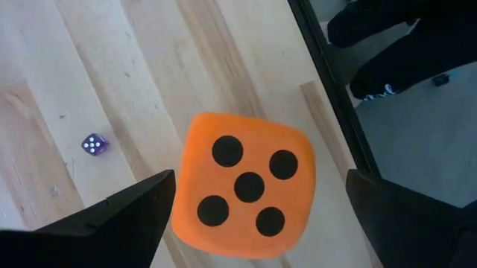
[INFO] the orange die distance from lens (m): 0.13
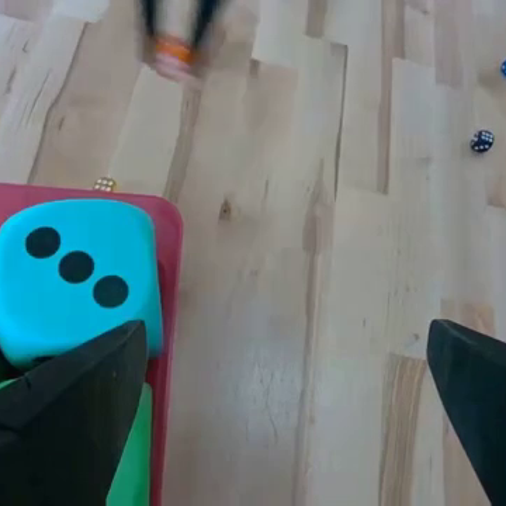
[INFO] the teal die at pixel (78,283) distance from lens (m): 0.22
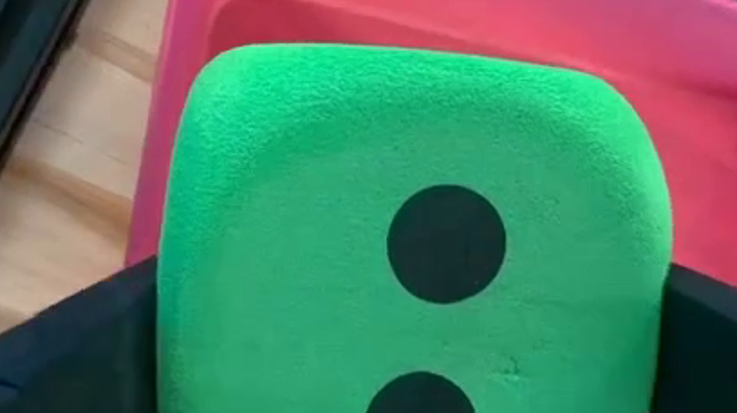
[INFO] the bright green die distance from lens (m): 0.08
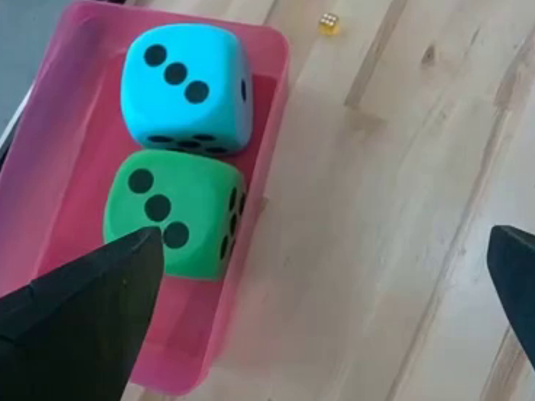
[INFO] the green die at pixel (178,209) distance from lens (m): 0.30
